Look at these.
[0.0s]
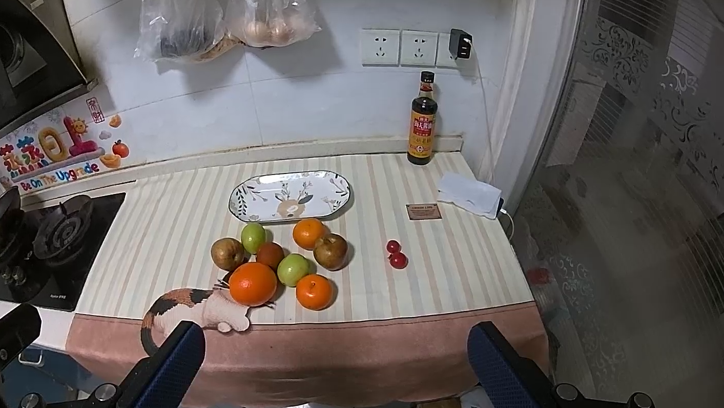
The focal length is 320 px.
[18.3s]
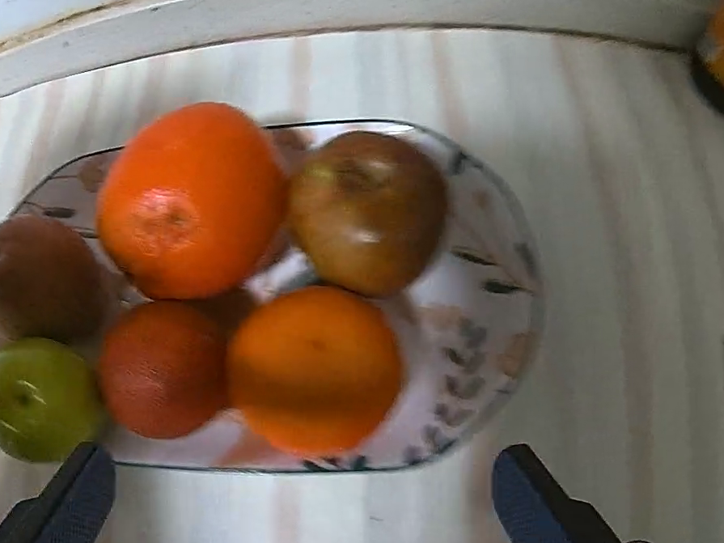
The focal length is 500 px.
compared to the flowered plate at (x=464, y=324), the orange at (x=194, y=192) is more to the left in this shot.
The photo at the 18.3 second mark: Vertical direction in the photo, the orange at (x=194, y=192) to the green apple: down.
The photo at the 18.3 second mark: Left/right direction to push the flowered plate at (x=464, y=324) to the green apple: left.
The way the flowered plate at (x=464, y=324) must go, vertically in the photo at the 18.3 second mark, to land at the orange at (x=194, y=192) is up.
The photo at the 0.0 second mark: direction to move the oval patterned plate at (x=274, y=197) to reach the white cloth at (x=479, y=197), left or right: right
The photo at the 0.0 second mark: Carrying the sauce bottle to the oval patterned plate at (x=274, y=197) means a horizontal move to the left in the frame.
